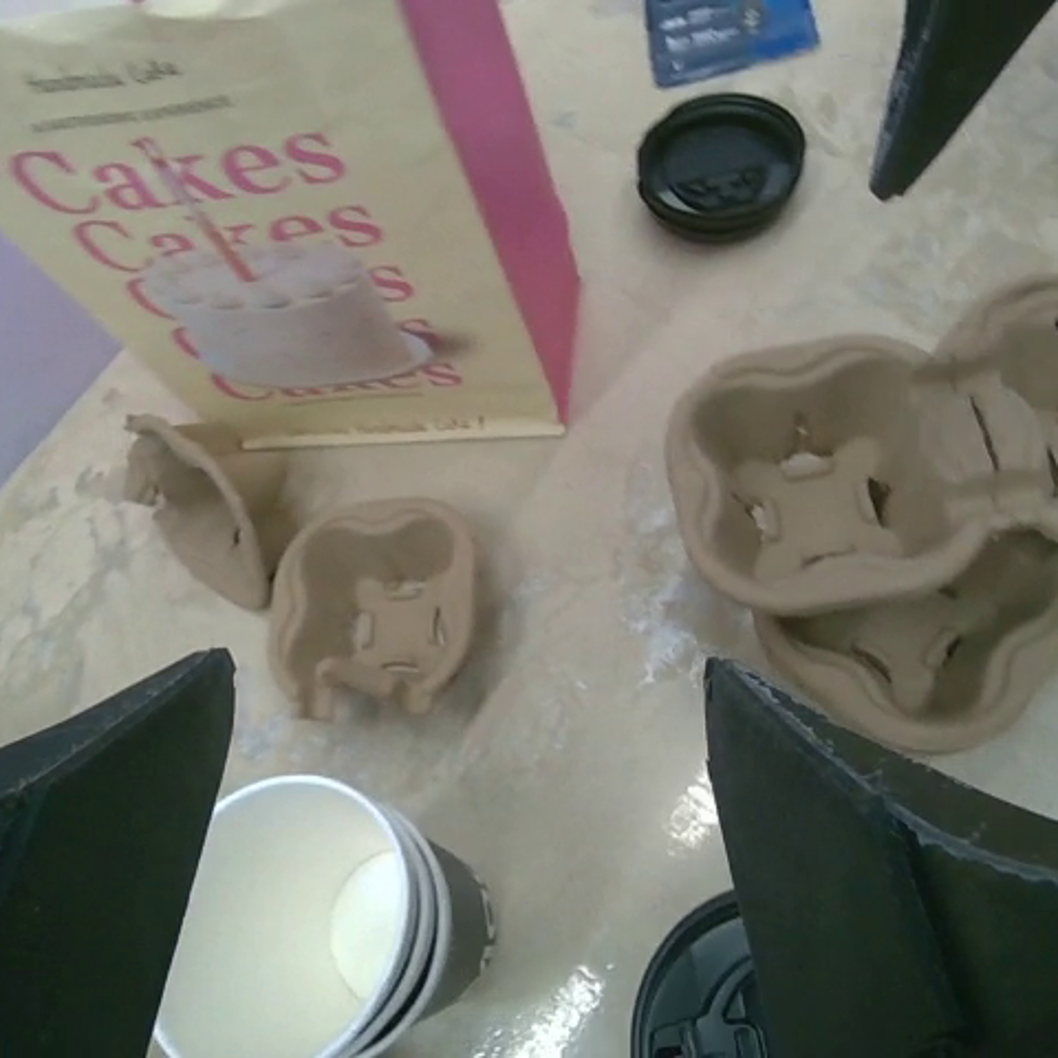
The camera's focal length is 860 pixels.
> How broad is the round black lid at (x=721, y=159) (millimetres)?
89
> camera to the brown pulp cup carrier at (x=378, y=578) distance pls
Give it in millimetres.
458
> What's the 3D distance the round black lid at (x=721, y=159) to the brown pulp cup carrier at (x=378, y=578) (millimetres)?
309
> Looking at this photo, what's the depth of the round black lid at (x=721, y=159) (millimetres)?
493
